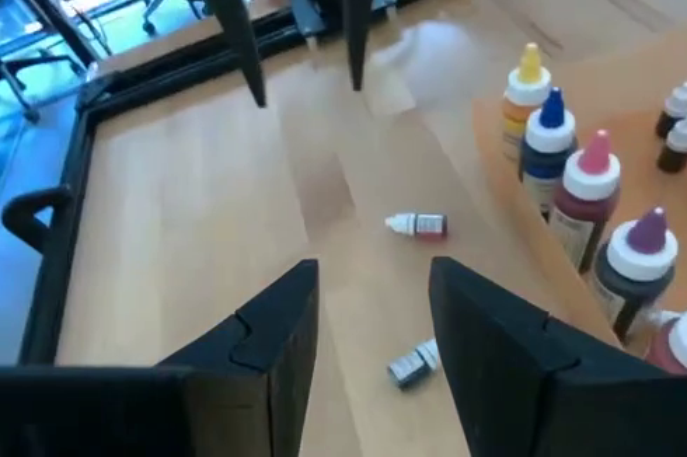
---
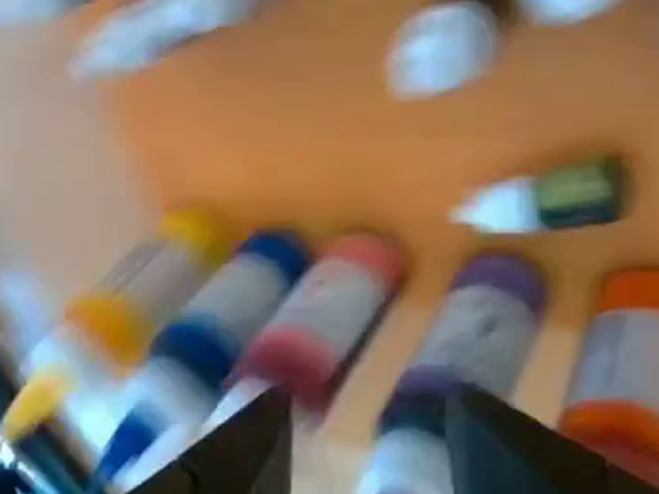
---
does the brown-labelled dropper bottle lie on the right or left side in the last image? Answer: right
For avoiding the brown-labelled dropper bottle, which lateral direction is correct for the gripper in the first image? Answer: left
